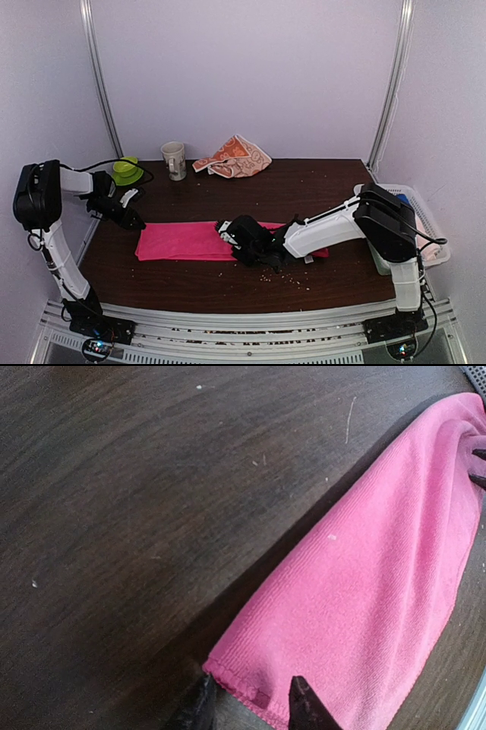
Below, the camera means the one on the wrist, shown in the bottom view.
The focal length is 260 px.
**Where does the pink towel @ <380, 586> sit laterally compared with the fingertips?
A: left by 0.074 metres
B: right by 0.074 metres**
B: right by 0.074 metres

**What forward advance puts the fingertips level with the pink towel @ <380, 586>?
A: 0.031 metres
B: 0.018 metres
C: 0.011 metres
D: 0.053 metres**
D: 0.053 metres

